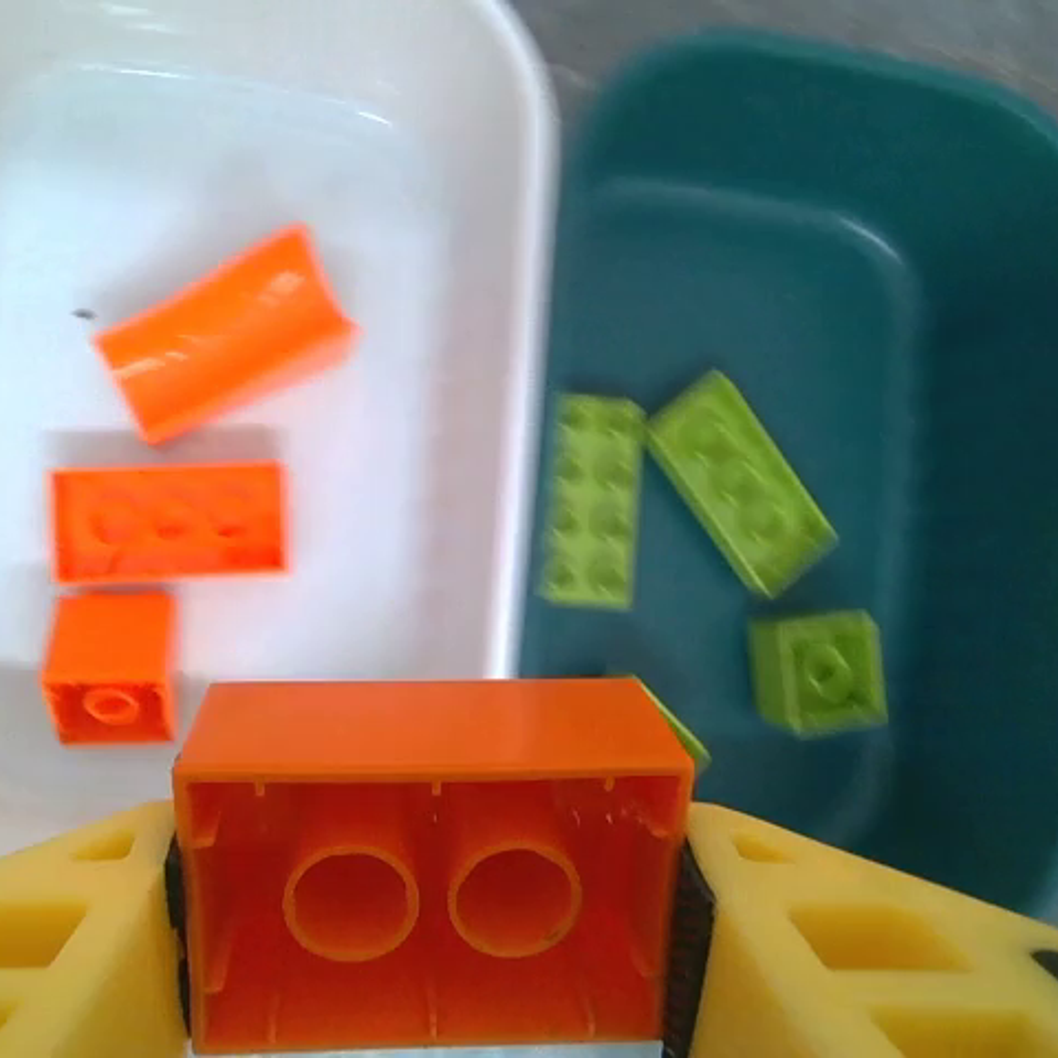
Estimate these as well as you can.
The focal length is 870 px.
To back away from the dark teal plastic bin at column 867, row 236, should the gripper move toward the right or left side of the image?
left
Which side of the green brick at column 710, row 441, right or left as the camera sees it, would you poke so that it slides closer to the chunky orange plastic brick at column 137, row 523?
right
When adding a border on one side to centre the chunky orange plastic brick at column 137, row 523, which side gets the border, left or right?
left
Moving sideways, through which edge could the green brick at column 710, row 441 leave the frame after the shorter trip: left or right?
right
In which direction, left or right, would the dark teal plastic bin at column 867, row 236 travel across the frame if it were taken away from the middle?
right
